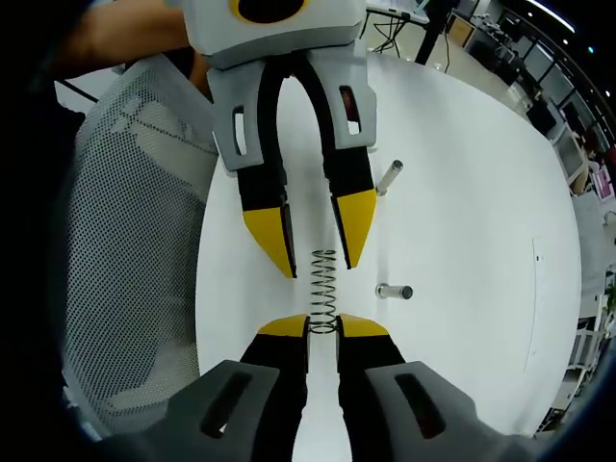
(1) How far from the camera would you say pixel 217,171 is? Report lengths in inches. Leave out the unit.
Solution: 9.2
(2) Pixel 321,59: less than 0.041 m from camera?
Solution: No.
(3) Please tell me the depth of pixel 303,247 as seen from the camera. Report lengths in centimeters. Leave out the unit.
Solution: 21.1
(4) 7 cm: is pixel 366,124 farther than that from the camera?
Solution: Yes.
